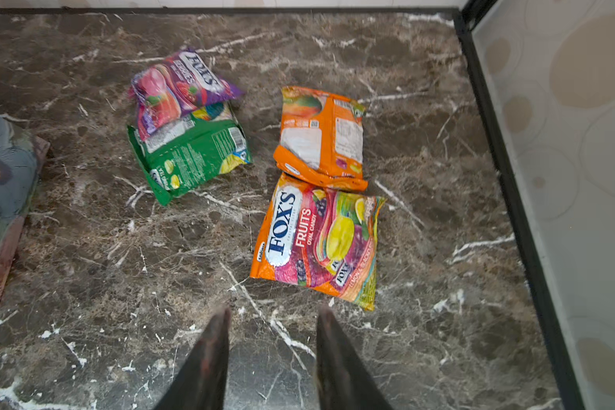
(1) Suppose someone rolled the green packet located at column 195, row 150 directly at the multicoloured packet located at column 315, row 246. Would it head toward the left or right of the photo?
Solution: right
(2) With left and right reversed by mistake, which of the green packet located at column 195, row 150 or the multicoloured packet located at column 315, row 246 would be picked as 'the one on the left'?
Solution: the multicoloured packet
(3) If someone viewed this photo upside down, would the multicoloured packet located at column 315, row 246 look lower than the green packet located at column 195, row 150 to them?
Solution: no
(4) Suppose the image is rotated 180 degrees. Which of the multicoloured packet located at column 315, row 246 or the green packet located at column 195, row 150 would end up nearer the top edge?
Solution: the multicoloured packet
